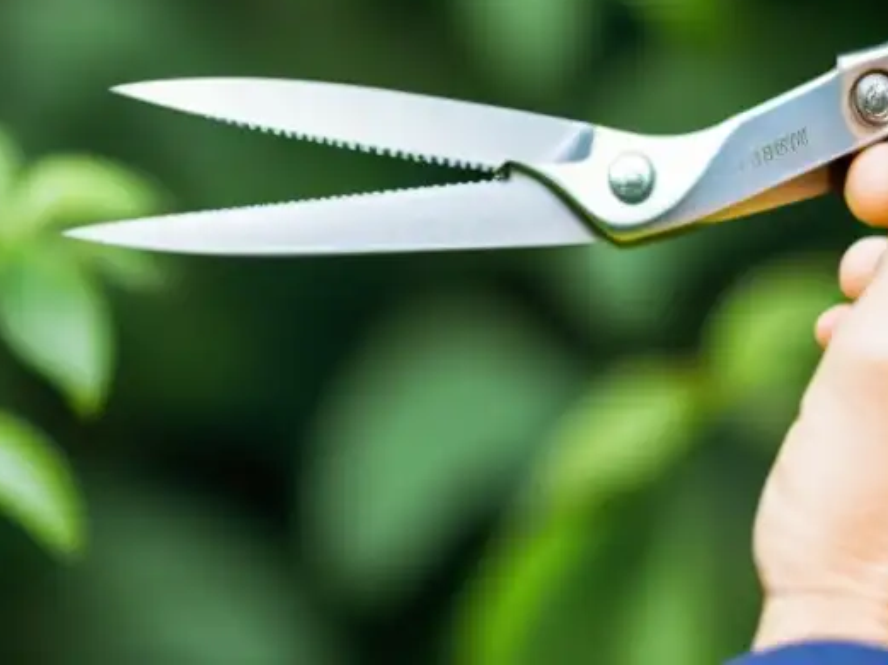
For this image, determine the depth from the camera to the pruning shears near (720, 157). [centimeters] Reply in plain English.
About 45.8 cm.
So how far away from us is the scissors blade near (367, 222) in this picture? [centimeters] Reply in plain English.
About 44.9 cm.
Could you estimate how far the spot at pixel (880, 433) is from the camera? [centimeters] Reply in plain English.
The spot at pixel (880, 433) sits about 43.1 cm away.
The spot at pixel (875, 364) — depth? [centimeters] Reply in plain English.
43.0 cm, roughly.
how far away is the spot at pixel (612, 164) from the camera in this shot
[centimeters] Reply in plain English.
Estimated at 46.1 cm.
